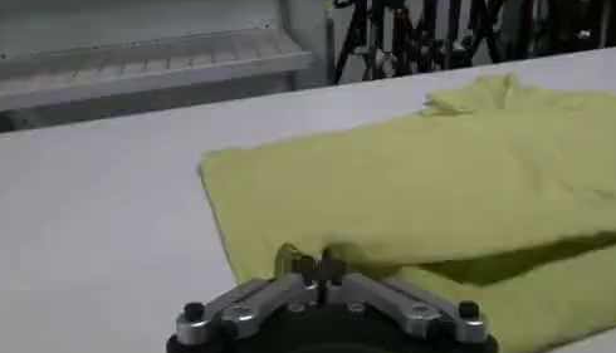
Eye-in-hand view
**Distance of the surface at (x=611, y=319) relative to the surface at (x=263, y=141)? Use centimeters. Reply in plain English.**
Looks like 33.8 cm.

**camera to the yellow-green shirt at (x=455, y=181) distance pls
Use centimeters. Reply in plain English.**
It's 37.1 cm away.

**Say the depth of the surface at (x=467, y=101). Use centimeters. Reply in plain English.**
53.3 cm, roughly.

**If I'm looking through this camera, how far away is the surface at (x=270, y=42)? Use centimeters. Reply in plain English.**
I'd estimate 117.2 cm.

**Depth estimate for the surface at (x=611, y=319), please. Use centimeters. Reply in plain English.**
Looks like 23.4 cm.

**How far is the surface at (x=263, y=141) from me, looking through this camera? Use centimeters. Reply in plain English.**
The depth is 46.5 cm.

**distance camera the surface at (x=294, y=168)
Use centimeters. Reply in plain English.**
Close to 40.7 cm.

